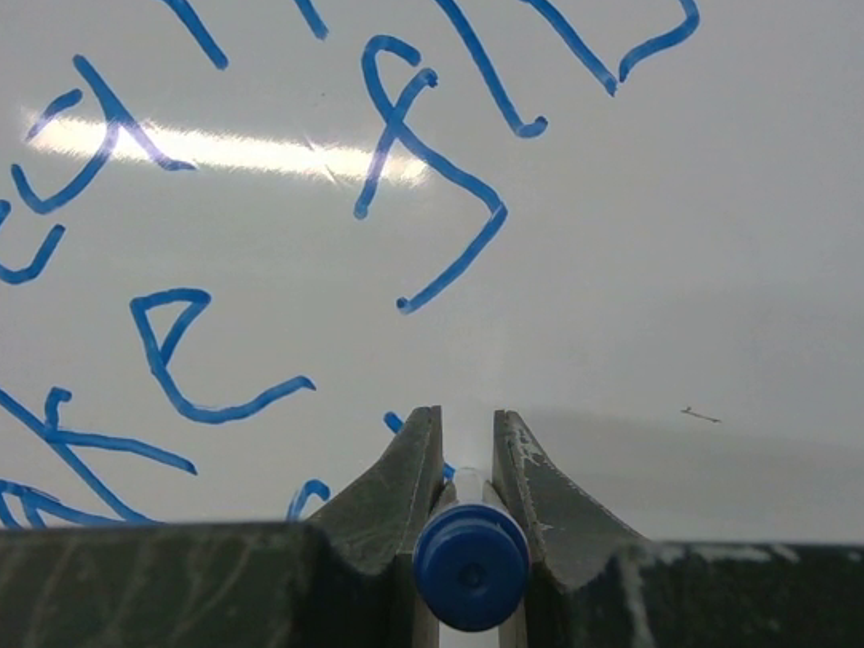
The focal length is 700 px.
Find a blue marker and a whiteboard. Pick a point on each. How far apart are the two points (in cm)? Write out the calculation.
Blue marker: pixel (470, 557), depth ≈ 7.7 cm
Whiteboard: pixel (738, 233), depth ≈ 17.6 cm
Gap across the image ≈ 8.2 cm
Depth gap = 17.6 − 7.7 = 9.9 cm
Straight-line distance = √(gap across the image² + depth gap²) = √(8.2² + 9.9²) = 12.9 cm
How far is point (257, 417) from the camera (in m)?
0.186
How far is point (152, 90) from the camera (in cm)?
18.1
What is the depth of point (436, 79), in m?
0.177
